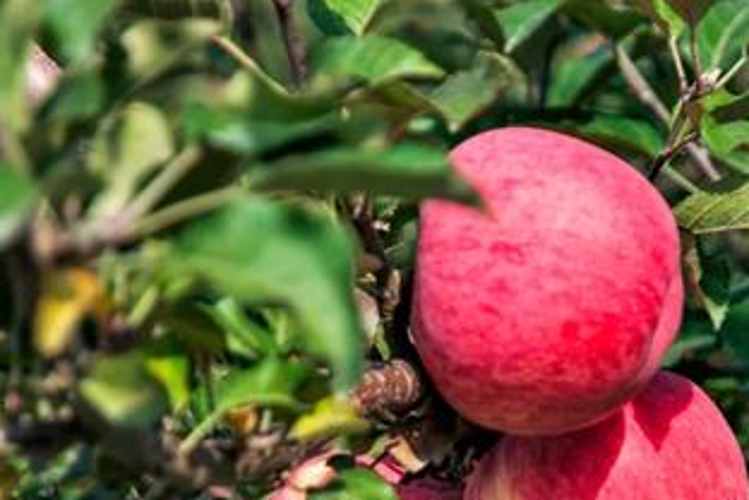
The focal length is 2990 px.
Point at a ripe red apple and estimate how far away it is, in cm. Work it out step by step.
Position in the image: (546, 284)
Edges: (524, 433), (565, 135)
Apparent span = √((565 - 524)² + (433 - 135)²) = 301 px
Actual span ≈ 7.9 cm
Depth = focal length × actual span / apparent span = 2990 × 7.9 / 301 = 78.5 cm
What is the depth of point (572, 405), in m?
0.80
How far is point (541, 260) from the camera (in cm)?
78.8
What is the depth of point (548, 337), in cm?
78.4
